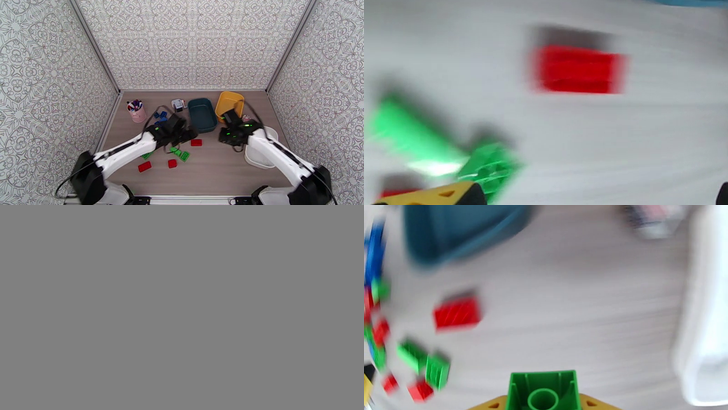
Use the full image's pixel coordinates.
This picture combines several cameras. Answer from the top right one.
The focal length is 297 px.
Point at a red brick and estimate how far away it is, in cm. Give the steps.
Position in the image: (577, 69)
Endpoints: (576, 92), (580, 47)
Apparent span = √((580 - 576)² + (92 - 47)²) = 45 px
Physical span ≈ 3.3 cm
Depth = focal length × physical span / apparent span = 297 × 3.3 / 45 = 21.8 cm
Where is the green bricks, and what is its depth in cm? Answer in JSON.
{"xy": [407, 130], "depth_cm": 14.8}
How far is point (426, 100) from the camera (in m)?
0.177
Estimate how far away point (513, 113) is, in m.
0.213
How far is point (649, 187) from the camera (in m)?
0.299
